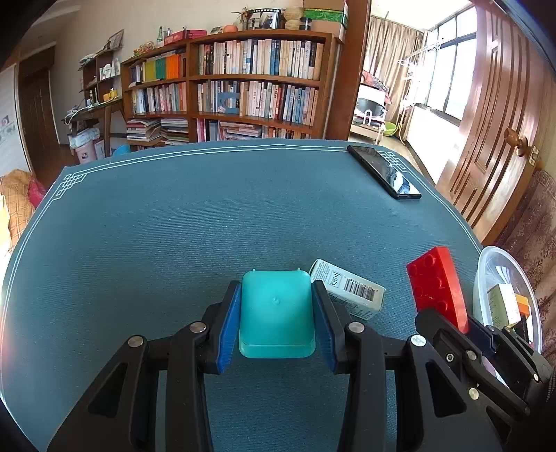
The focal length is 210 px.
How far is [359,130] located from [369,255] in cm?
314.4

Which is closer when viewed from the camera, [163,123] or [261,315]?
[261,315]

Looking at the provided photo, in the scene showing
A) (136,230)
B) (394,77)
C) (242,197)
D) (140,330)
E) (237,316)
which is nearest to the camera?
(237,316)

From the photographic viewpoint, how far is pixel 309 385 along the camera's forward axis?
119 millimetres

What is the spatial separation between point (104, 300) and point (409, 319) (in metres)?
0.274

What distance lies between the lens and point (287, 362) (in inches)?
5.13

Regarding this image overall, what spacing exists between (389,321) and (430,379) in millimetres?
117

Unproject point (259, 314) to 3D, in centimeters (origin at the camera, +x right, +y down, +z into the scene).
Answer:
(-0.8, 4.3, 10.5)

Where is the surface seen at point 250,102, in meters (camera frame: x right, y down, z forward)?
(-0.132, -0.717, 1.016)

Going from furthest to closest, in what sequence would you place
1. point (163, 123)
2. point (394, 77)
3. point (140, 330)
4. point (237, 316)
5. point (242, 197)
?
point (394, 77), point (163, 123), point (242, 197), point (140, 330), point (237, 316)

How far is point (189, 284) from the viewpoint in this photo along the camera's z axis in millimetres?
165

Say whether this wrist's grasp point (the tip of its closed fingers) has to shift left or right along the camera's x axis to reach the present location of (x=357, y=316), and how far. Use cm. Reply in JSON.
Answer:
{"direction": "right", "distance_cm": 6.9}

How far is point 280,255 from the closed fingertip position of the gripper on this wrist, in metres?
0.067

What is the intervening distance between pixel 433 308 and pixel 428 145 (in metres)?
3.575

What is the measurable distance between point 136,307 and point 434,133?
3647 millimetres

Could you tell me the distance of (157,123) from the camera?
4.190ft

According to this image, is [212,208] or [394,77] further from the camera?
[394,77]

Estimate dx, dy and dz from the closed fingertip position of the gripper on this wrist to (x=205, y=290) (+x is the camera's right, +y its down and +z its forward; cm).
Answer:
(-5.6, 1.2, 3.2)

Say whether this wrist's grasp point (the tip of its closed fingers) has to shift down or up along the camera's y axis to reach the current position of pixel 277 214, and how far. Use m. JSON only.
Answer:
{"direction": "up", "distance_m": 0.054}

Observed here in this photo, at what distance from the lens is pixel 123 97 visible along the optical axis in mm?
1167

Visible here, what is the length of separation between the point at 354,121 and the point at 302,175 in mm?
2966

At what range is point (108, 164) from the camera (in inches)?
11.61

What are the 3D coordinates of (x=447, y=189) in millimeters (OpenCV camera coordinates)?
(1039, -255, 949)

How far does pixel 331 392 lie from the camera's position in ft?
0.379

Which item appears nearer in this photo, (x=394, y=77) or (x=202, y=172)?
(x=202, y=172)

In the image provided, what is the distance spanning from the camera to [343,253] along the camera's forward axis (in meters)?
0.204

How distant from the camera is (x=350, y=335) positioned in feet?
0.238
